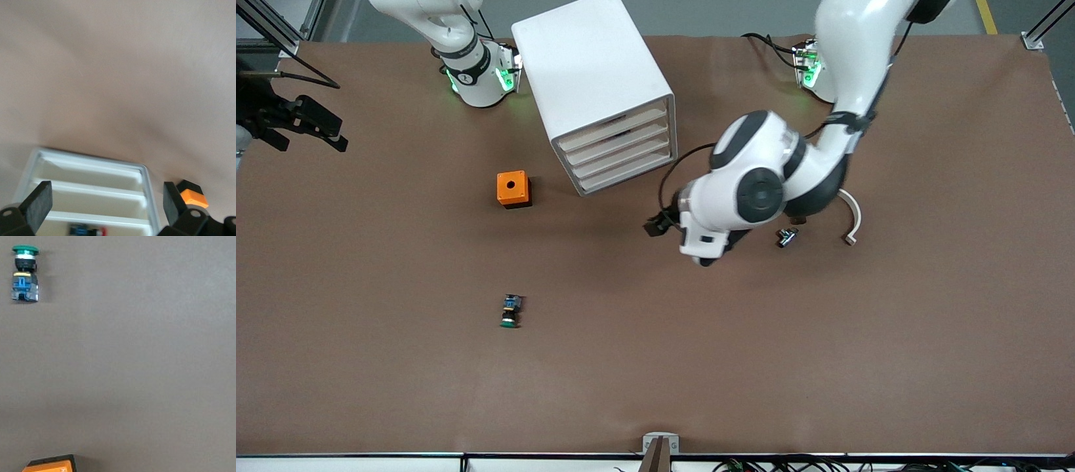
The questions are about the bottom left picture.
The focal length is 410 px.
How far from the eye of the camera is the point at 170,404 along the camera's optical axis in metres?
0.632

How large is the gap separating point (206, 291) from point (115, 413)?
0.234m

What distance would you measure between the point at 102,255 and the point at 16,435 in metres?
0.312

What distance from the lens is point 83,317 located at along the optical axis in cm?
63.3

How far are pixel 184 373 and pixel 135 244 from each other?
0.688 ft

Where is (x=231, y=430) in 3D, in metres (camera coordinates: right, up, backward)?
(0.179, -0.121, -0.628)

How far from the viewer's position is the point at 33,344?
0.639m

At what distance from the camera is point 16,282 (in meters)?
0.601

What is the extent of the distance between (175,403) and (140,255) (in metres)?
0.233

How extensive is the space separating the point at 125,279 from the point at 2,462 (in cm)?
34.9

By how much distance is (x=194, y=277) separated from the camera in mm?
619

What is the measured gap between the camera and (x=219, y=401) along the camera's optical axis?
627 mm

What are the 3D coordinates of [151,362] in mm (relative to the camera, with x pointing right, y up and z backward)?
(52, -13, -630)

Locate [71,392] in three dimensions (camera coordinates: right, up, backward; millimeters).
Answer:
(-74, -61, -640)

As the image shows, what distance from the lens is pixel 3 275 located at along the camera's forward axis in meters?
0.636

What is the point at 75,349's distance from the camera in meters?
0.636

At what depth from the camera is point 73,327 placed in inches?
24.97

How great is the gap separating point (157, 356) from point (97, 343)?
0.096m
